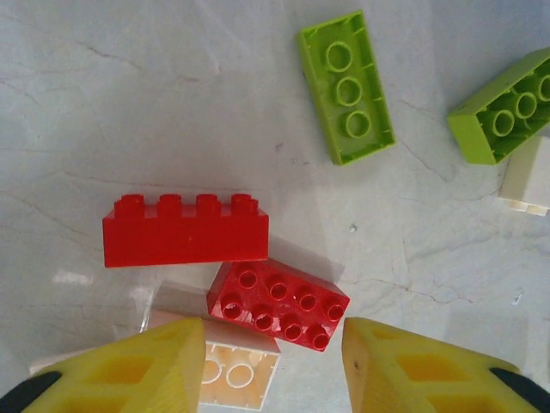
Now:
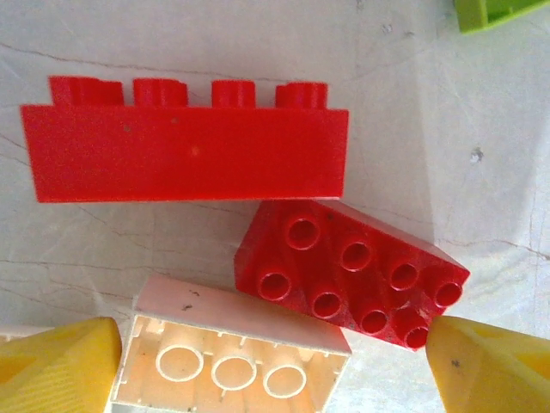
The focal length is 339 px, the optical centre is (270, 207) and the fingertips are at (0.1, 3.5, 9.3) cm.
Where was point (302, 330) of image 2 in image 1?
[249, 340]
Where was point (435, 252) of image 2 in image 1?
[328, 288]
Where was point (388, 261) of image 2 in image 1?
[298, 294]
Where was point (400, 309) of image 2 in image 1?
[308, 323]
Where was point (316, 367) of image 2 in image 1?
[259, 364]
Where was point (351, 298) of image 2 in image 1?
[278, 317]
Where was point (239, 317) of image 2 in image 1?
[210, 333]
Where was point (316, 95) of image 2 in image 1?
[252, 206]
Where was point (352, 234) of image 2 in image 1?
[276, 279]
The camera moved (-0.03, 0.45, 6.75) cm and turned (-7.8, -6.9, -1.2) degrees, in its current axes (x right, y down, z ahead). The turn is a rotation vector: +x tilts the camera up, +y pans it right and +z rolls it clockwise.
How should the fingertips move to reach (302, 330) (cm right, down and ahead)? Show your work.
In image 1: (249, 340)
Lens distortion: small
With the camera's turn undone = (249, 340) rotated by (7.8, 6.9, 1.2) degrees = (288, 289)
Disparity in y = 289 - 330 = -41 px
Pixels from centre = 289 - 207 = 82 px
Depth = (focal length * move down - pixels from centre * move ahead) / disparity = (339 * 0.45 - 82 * 6.75) / (-41) = (152.55 - 553.5) / (-41) = -400.95 / (-41) = 9.8 cm
Right of the camera = (x - centre x) * depth / focal length = (302 - 270) * 9.8 / 339 = 0.9 cm
Down from the camera = (y - centre y) * depth / focal length = (330 - 207) * 9.8 / 339 = 3.6 cm
Offset = (right, down, depth) - fingertips = (0.9, 3.6, 9.8) - (0.1, 3.5, 9.3) = (0.8, 0.1, 0.5) cm
Between the fingers? yes
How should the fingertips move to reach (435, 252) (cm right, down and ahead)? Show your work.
In image 1: (328, 288)
Lens distortion: small
With the camera's turn undone = (328, 288) rotated by (7.8, 6.9, 1.2) degrees = (368, 244)
Disparity in x = 368 - 435 = -67 px
Pixels from centre = 368 - 270 = 98 px
Depth = (focal length * move right - pixels from centre * move ahead) / disparity = (339 * (-0.03) - 98 * 6.75) / (-67) = (-10.17 - 661.5) / (-67) = -671.67 / (-67) = 10.0 cm
Right of the camera = (x - centre x) * depth / focal length = (435 - 270) * 10.0 / 339 = 4.9 cm
Down from the camera = (y - centre y) * depth / focal length = (252 - 207) * 10.0 / 339 = 1.3 cm
Offset = (right, down, depth) - fingertips = (4.9, 1.3, 10.0) - (0.1, 3.5, 9.3) = (4.8, -2.2, 0.7) cm
Between the fingers? no
